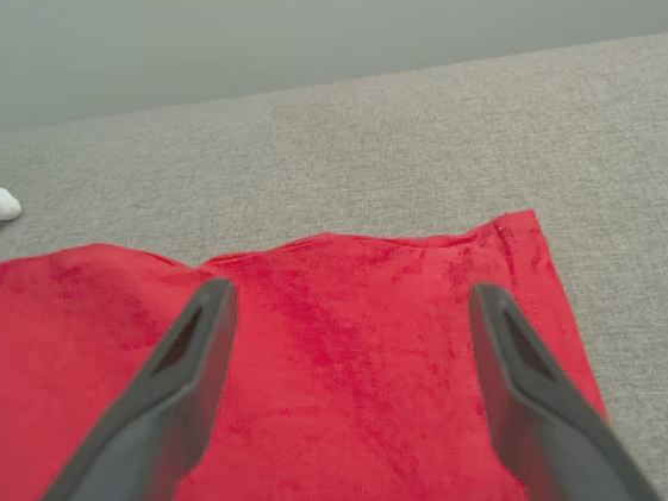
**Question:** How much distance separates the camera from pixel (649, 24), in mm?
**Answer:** Somewhere near 522 mm.

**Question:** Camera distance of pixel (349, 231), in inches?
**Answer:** Its depth is about 10.2 in.

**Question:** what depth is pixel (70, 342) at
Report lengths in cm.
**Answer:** Looks like 23.5 cm.

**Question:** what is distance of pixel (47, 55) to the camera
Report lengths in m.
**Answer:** The depth is 0.643 m.

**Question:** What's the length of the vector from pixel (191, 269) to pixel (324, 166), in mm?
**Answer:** Close to 97 mm.

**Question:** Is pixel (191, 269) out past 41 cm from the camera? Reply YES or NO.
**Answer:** NO.

